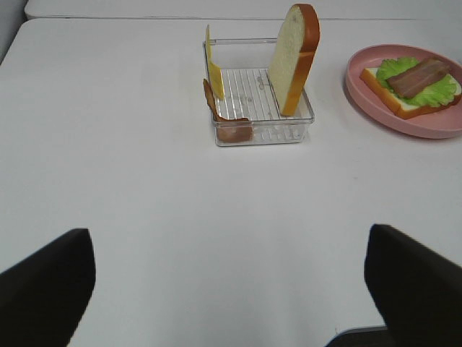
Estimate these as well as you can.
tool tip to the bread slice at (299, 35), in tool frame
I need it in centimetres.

right 9.4; up 5.6; forward 38.0

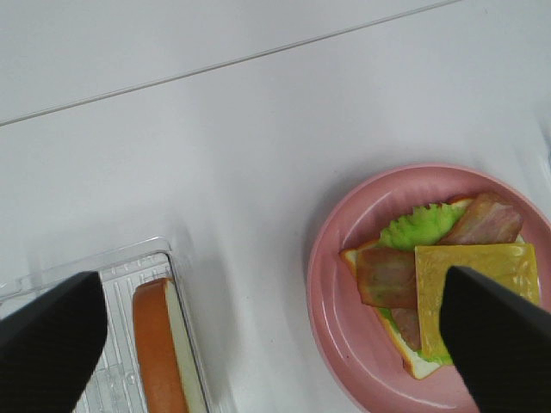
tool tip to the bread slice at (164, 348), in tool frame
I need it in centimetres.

left 5.5; down 8.3; forward 7.6

